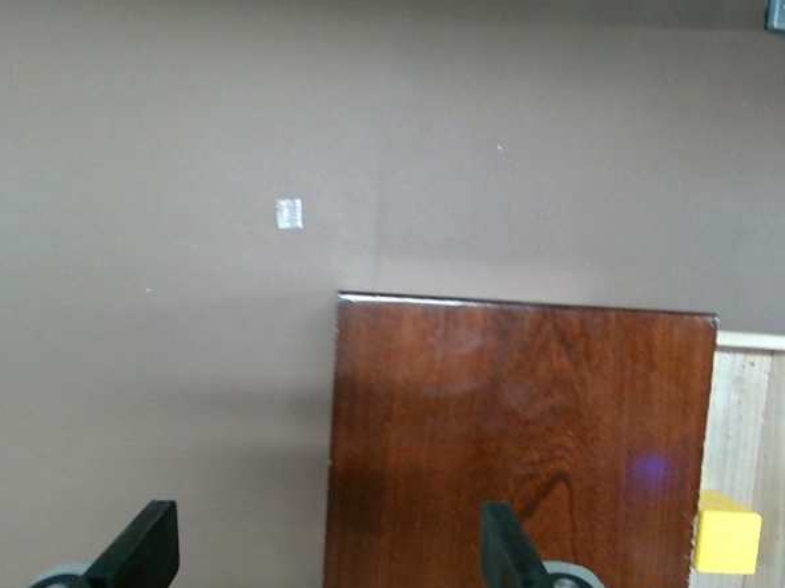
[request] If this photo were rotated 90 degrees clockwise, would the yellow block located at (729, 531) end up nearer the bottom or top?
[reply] Bottom.
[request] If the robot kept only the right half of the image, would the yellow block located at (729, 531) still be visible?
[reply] Yes.
